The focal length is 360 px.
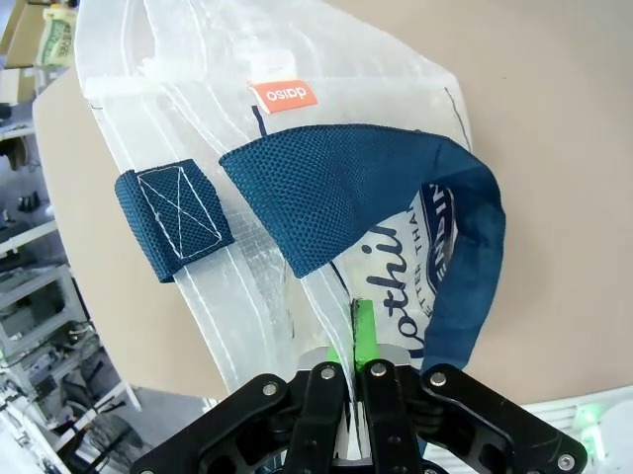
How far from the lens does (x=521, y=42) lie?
10.95 inches

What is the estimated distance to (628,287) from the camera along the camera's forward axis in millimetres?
304

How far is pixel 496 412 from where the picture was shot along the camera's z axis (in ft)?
0.265

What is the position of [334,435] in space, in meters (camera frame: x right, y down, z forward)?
(0.003, 0.048, 0.081)

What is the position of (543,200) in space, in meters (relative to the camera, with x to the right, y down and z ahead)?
(0.225, -0.044, 0.315)

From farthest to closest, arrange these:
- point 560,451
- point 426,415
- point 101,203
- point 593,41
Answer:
point 101,203 > point 593,41 > point 426,415 > point 560,451

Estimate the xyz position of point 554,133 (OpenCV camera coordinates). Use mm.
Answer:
(233, -110, 294)

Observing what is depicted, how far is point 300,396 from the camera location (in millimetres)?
101

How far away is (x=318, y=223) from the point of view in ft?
0.308

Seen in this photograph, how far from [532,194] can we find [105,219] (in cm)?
55.7

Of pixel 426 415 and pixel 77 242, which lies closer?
pixel 426 415

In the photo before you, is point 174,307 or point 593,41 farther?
point 174,307

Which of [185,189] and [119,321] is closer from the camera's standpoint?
[185,189]

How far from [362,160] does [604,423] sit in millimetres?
532

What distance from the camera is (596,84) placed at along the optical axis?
26.4cm

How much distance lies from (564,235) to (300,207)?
0.344m

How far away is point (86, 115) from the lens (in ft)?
1.424

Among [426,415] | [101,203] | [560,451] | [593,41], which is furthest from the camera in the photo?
[101,203]

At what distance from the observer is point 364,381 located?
0.100m

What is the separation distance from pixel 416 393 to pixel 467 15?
35.0cm

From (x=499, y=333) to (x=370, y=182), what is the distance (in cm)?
33.4

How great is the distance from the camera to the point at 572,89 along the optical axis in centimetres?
27.5

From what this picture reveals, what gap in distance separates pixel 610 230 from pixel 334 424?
14.97 inches
